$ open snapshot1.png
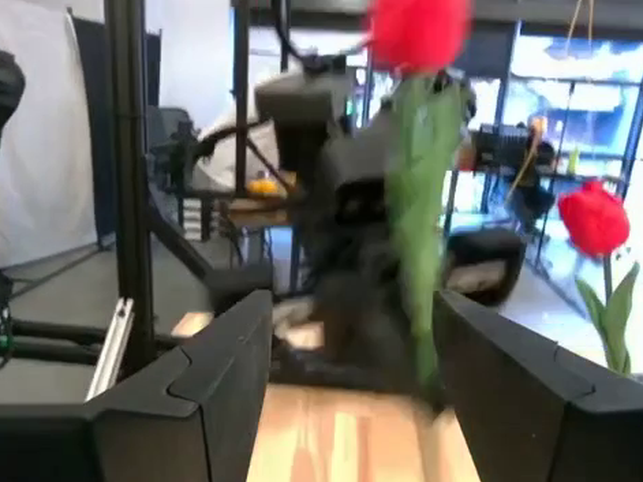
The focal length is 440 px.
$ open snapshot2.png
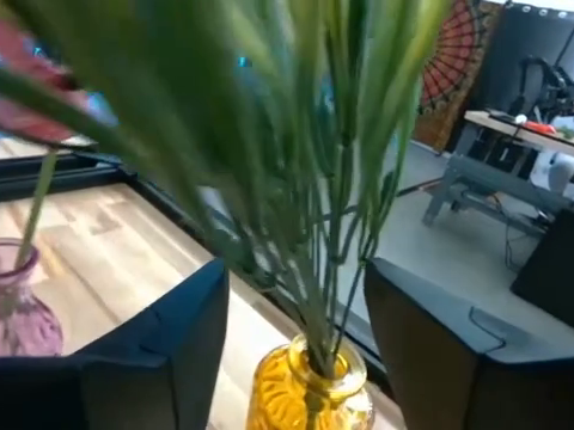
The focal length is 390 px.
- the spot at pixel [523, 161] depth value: 8.9 feet
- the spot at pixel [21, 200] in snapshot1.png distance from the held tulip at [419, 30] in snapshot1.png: 11.5 feet
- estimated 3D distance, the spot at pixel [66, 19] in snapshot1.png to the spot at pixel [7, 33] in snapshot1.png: 1.7 feet
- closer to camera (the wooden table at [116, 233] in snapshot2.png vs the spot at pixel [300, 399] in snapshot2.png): the spot at pixel [300, 399] in snapshot2.png
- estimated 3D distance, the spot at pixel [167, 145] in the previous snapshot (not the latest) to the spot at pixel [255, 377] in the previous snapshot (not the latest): 5.8 feet
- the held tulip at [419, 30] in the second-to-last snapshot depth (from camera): 0.5 feet
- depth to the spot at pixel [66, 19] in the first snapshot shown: 10.4 feet
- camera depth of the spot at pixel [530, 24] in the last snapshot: 9.9 feet
